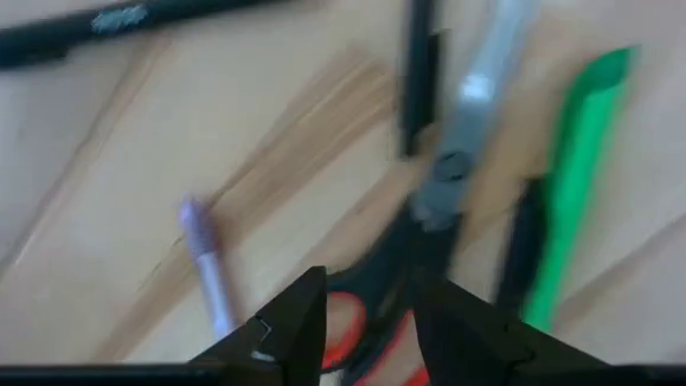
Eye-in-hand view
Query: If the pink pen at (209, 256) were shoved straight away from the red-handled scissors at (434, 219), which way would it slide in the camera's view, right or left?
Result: left
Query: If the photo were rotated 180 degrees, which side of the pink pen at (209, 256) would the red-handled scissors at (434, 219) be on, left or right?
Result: left
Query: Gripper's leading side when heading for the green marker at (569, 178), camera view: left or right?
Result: right
